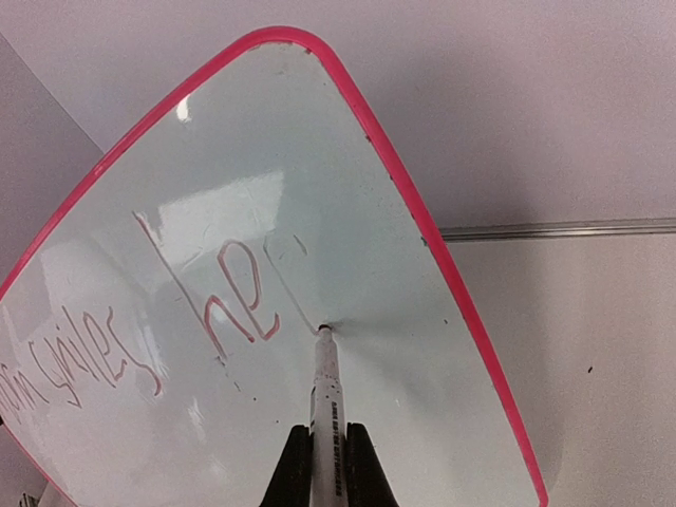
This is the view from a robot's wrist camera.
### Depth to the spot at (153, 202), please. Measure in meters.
Maybe 0.133 m.

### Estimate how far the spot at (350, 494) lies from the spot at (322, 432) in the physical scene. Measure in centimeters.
They're about 2.4 cm apart.

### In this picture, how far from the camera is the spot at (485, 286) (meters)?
Maybe 0.329 m.

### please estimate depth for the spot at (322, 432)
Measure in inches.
Around 3.5 in.

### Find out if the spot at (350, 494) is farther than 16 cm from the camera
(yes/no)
no

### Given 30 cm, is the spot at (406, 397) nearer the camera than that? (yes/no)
yes

